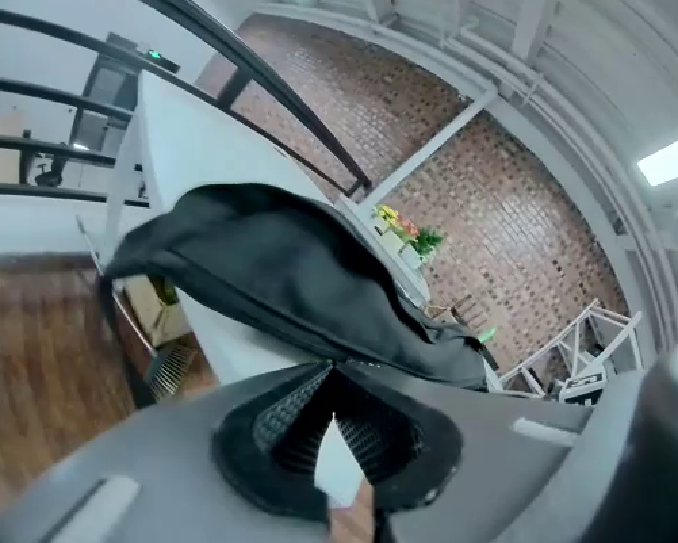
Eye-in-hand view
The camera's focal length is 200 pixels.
The depth of the spot at pixel (237,107) exceeds that of the spot at pixel (448,180) by 3 ft.
The depth of the spot at pixel (309,155) exceeds that of the spot at pixel (337,187) by 2 ft.
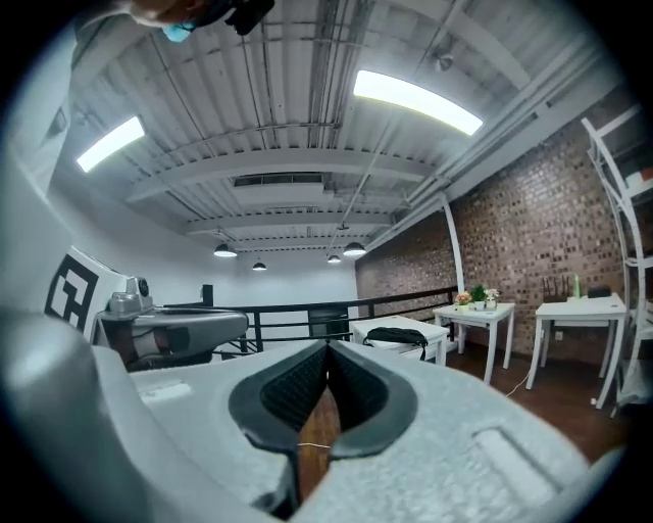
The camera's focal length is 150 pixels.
The depth of the spot at pixel (294,265) exceeds that of the spot at pixel (315,131) by 13 ft.
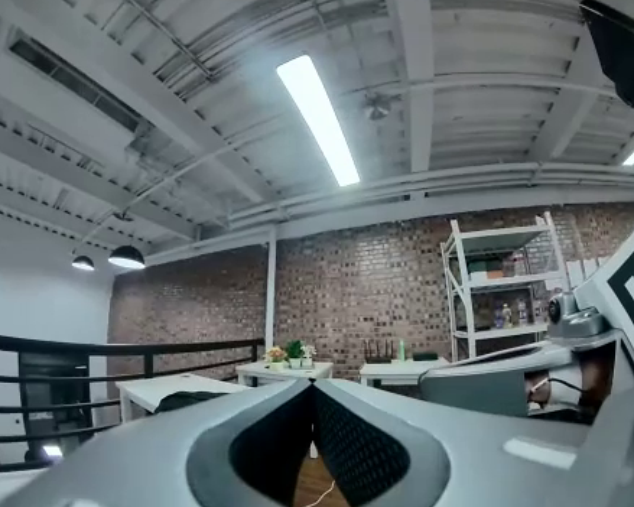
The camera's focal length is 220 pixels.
The depth of the spot at pixel (172,254) exceeds that of the spot at pixel (292,145) by 6 ft.
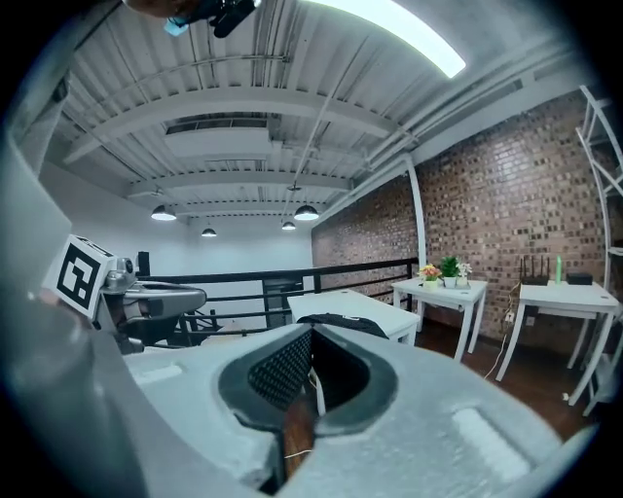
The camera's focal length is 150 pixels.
The depth of the spot at pixel (370,162) exceeds that of the spot at pixel (411,192) by 1 ft.
